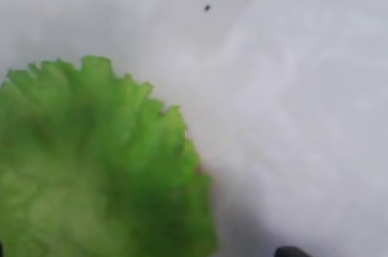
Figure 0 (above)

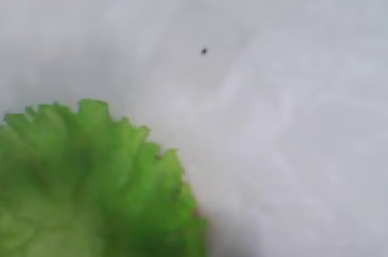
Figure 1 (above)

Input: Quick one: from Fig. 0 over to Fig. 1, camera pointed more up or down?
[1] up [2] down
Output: [1]
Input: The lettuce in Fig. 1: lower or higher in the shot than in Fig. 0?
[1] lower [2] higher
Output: [1]
